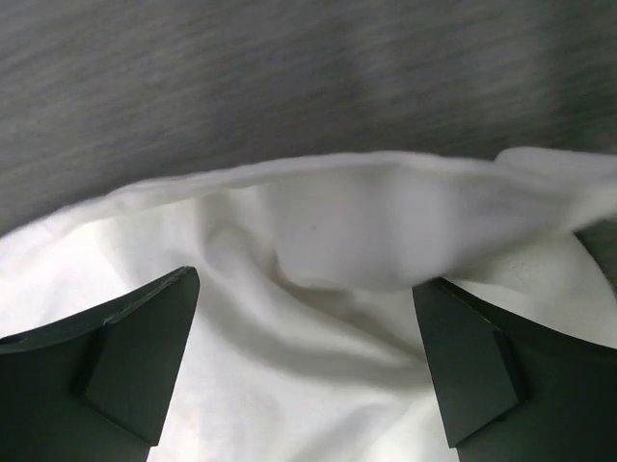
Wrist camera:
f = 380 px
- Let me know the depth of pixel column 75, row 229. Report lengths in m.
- Roughly 0.177 m.
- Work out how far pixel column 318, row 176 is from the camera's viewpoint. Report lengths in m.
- Maybe 0.146 m.
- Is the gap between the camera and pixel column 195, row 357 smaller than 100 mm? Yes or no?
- no
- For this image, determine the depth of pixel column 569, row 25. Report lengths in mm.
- Depth: 116 mm.
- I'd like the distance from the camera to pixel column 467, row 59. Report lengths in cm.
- Its depth is about 12.5 cm.
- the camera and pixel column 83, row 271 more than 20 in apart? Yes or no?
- no
